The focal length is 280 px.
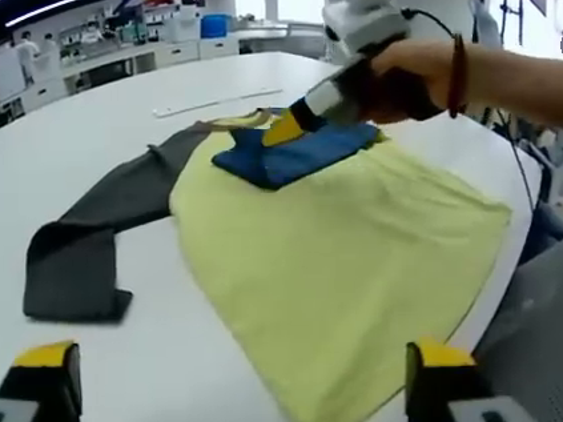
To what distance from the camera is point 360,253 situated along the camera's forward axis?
240 millimetres

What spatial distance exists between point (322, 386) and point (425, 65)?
0.792ft

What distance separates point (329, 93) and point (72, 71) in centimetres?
238.3

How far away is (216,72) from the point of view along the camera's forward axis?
81.6 centimetres

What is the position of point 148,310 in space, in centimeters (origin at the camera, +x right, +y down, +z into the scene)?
(-9.8, 7.4, 18.5)

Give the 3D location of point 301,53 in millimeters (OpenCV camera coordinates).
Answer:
(247, -1559, 2515)

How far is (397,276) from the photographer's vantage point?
22.2cm

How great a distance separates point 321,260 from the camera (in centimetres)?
23.2

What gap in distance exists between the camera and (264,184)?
0.308m

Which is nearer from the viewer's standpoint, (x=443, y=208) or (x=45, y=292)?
(x=45, y=292)

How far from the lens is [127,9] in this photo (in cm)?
380.7

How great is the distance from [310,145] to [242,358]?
0.298 metres

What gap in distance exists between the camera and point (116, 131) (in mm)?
450

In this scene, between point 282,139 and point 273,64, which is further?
point 273,64

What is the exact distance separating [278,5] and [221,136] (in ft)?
20.281

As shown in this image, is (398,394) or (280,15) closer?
(398,394)

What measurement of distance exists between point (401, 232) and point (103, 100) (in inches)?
31.46

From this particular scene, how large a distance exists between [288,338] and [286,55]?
1.247m

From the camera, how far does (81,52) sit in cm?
319.6

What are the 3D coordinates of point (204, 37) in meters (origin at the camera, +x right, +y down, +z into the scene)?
(-0.642, -1.615, 2.197)

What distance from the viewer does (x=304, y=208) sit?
0.928 feet

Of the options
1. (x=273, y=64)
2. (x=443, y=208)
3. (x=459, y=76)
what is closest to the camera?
(x=459, y=76)

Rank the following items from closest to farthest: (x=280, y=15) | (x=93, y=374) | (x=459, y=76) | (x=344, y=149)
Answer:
(x=93, y=374) → (x=459, y=76) → (x=344, y=149) → (x=280, y=15)
